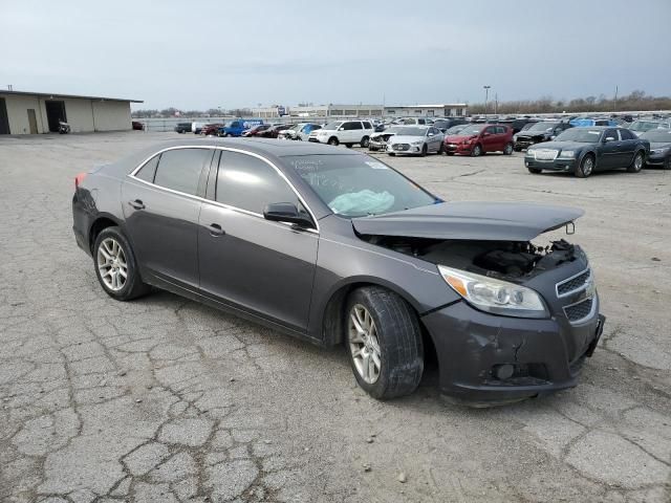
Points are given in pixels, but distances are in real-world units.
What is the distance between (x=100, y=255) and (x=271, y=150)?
6.99ft

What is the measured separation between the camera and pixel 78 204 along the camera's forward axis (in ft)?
18.0

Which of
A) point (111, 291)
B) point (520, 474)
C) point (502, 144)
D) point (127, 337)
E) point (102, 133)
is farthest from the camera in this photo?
point (102, 133)

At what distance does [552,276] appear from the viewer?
3.25 m

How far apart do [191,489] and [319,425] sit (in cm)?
81

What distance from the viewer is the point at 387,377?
324 centimetres

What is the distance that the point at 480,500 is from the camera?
2533 mm

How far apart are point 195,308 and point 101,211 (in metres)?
1.28

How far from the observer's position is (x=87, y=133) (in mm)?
52531

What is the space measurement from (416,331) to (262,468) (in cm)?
115

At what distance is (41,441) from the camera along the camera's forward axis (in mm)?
2953

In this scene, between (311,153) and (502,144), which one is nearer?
(311,153)

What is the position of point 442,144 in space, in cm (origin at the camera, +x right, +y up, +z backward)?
(531, 531, -2727)

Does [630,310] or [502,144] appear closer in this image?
[630,310]

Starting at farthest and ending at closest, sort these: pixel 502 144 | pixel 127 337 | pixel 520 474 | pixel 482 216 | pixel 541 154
1. pixel 502 144
2. pixel 541 154
3. pixel 127 337
4. pixel 482 216
5. pixel 520 474

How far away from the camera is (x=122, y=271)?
5.03 metres

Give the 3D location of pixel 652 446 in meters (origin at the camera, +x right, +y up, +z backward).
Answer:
(1.69, -1.04, -2.93)

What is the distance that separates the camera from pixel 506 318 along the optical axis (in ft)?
9.87

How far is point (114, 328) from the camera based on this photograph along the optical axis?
14.8 feet

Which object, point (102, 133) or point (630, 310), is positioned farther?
point (102, 133)

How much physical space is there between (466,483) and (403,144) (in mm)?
24512

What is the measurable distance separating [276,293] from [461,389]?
4.63 feet

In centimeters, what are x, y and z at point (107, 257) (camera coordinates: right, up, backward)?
(-214, -5, -517)
